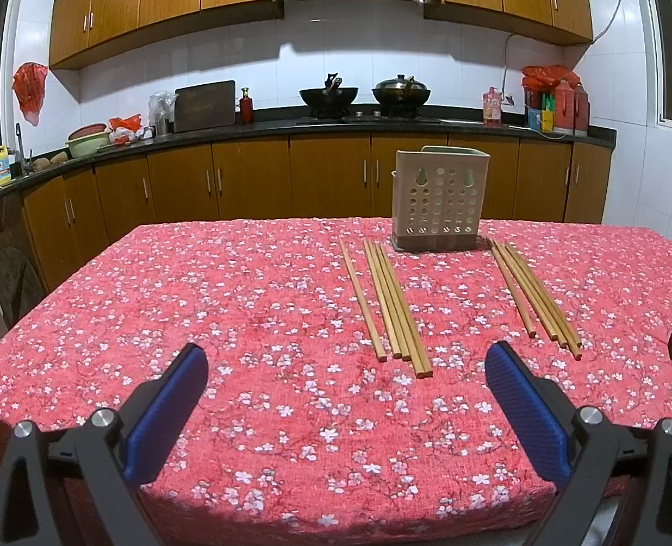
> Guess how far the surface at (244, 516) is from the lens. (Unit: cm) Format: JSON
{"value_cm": 15}
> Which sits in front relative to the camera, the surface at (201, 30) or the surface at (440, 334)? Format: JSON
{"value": "surface at (440, 334)"}
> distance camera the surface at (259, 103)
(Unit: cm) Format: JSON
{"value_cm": 185}
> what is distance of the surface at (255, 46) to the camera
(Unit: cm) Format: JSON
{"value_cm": 169}
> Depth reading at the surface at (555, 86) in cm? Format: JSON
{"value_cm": 152}
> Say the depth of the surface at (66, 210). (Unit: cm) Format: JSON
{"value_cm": 125}
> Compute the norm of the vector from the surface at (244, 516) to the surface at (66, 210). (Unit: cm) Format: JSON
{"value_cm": 175}
